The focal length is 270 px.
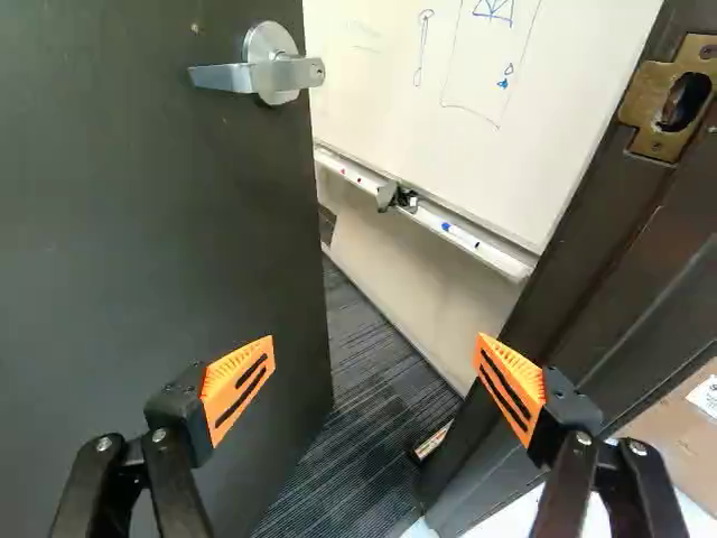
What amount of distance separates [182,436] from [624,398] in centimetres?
33.4

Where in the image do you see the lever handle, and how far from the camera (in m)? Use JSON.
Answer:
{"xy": [263, 76], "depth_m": 0.252}

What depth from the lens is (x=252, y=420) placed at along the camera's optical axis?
0.53 meters

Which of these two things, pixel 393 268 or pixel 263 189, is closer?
pixel 263 189

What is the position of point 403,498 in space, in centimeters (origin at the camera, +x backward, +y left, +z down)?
(-78.4, -10.5, 64.9)

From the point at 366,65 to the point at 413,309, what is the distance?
908 millimetres

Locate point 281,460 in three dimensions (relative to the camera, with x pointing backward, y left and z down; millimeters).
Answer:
(-722, 238, 491)

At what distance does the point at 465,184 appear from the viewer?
645mm

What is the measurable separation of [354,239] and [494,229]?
964 mm

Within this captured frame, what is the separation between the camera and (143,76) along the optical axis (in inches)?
8.53

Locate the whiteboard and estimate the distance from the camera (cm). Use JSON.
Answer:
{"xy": [481, 67], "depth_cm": 52.4}

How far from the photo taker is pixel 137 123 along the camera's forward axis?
0.734 ft

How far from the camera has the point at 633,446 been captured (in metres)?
0.10

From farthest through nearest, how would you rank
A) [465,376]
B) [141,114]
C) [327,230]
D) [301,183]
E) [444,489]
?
1. [327,230]
2. [465,376]
3. [444,489]
4. [301,183]
5. [141,114]

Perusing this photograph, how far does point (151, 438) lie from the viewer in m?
0.10

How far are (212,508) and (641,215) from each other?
76.6cm

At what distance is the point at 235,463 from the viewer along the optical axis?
52.9cm

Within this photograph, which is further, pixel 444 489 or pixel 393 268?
pixel 393 268

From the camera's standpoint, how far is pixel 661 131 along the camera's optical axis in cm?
16.6
